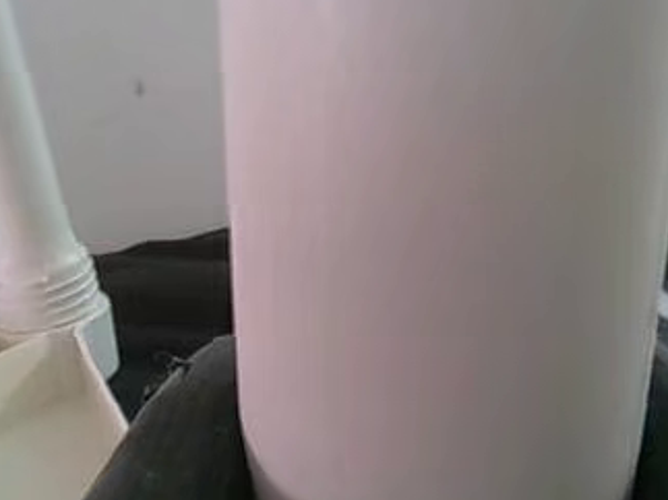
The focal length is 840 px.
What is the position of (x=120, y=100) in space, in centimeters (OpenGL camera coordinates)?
(-13.8, 9.6, -54.8)

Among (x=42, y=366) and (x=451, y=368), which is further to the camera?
(x=42, y=366)

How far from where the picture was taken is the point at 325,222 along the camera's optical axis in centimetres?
6.1

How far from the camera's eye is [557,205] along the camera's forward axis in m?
0.059

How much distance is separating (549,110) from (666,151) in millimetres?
12

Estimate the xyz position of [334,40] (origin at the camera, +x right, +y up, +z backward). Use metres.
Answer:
(0.000, 0.014, -0.059)

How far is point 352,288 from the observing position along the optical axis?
2.38 inches

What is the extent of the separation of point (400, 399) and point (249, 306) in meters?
0.015

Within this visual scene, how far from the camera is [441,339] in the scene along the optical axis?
2.33 inches

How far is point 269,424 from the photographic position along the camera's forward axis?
0.066 metres

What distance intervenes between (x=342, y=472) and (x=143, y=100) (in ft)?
1.702

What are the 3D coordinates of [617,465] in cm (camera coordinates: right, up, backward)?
(2.3, -1.7, -6.5)

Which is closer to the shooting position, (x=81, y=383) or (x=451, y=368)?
(x=451, y=368)

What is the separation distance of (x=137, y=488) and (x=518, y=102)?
0.040m

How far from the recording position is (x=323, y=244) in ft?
0.200

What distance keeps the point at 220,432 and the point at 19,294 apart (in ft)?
0.961

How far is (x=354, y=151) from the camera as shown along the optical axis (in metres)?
0.059

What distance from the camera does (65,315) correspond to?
34.3 centimetres

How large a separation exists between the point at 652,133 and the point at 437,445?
0.091ft

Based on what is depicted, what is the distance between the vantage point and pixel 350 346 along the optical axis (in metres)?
0.061

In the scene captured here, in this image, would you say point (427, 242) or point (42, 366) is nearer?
point (427, 242)
